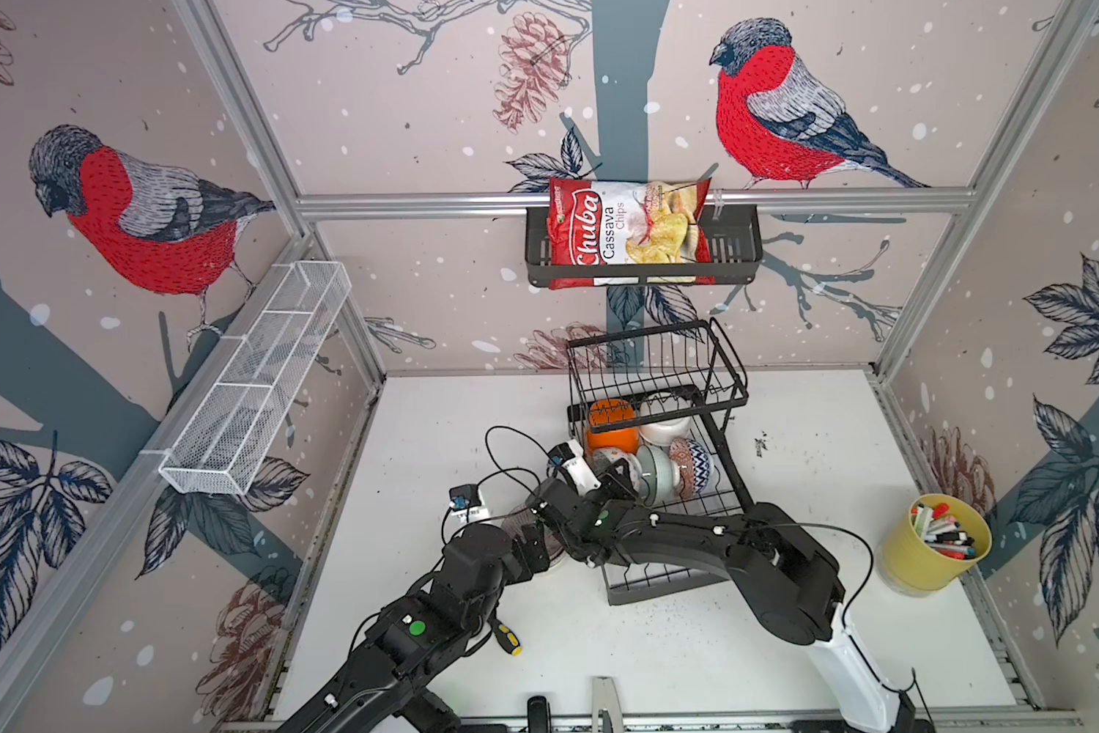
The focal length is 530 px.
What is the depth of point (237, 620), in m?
0.816
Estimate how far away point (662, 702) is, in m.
0.791
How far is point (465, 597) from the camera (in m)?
0.572
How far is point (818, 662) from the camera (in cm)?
58.4
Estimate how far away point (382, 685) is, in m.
0.500
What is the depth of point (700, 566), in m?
0.593
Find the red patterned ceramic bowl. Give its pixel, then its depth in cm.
(693, 463), 93.2 cm
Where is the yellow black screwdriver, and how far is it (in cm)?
(504, 635), 83.5 cm
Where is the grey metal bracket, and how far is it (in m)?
(604, 690), 0.780 m
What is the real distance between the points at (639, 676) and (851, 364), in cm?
88.3
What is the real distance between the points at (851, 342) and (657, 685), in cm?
86.5
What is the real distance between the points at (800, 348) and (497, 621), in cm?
87.6
